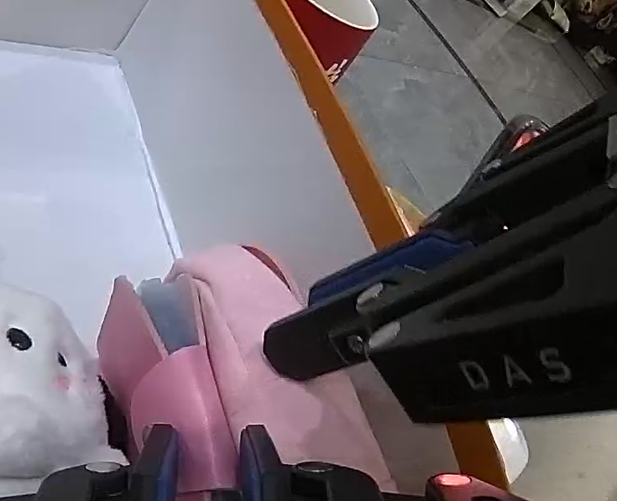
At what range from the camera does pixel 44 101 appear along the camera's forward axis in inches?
9.96

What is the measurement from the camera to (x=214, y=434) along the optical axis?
12.5 centimetres

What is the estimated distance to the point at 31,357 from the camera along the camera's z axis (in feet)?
0.444

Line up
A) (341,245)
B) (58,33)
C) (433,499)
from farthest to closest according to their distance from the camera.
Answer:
(58,33) > (341,245) > (433,499)

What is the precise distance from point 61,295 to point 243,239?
69 mm

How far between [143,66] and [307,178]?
0.123 m

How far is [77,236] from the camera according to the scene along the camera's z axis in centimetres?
22.9

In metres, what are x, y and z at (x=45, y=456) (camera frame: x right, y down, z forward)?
(-0.058, 0.046, 0.125)

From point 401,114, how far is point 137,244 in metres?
1.231

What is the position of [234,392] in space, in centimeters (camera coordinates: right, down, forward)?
(-1.6, 3.1, 13.3)

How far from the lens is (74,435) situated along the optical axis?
133mm

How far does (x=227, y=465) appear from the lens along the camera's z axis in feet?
0.401

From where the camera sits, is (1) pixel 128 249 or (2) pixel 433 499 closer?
(2) pixel 433 499

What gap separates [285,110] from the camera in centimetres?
21.4

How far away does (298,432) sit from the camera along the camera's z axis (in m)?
0.135

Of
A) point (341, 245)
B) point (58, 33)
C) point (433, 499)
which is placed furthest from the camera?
point (58, 33)

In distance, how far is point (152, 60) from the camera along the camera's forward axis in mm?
272

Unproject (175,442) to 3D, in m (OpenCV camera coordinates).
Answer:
(-0.026, 0.039, 0.119)

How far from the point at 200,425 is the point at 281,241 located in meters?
0.096

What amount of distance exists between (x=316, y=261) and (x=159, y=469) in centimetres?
10.8

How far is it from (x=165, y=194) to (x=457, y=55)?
5.805 feet
